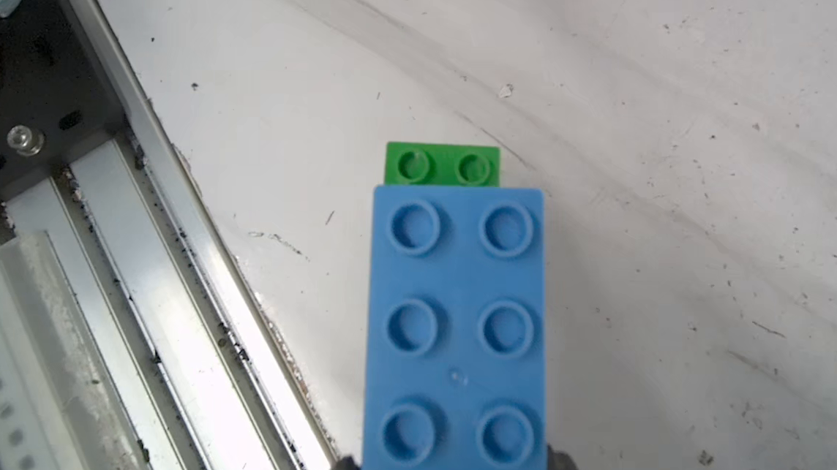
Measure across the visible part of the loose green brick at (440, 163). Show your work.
Actual size ≈ 3.1 cm
Edges: (386, 163), (501, 165)
Apparent size = √((501 − 386)² + (165 − 163)²) = 115 px
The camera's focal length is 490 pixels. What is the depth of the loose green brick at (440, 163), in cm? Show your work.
Depth = focal length × actual size / apparent size = 490 × 3.1 / 115 = 13.2 cm
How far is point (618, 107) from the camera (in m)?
0.220
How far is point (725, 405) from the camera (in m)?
0.192
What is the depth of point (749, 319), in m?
0.200
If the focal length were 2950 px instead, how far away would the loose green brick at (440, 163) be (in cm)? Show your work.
Depth = focal length × actual size / apparent size = 2950 × 3.1 / 115 = 79.5 cm
